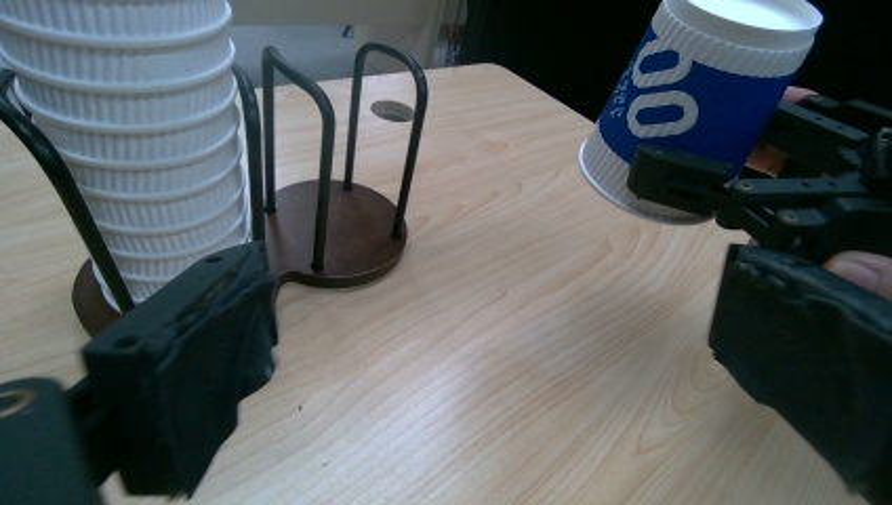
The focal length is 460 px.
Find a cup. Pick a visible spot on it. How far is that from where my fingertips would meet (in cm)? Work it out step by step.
Where the fingertips would meet: pixel (484, 282), depth ≈ 11.4 cm
Cup: pixel (722, 49), depth ≈ 17.6 cm
Forward = object depth - fingertip depth = 17.6 - 11.4 = 6.2 cm
Right of the fingertips ≈ 9.8 cm
Down from the fingertips ≈ -8.6 cm
Straight-line distance = √(forward² + right² + down²) = √(6.2² + 9.8² + (-8.6)²) = 14.4 cm
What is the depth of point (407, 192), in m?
0.309
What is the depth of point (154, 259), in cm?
21.1
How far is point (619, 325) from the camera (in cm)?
33.3
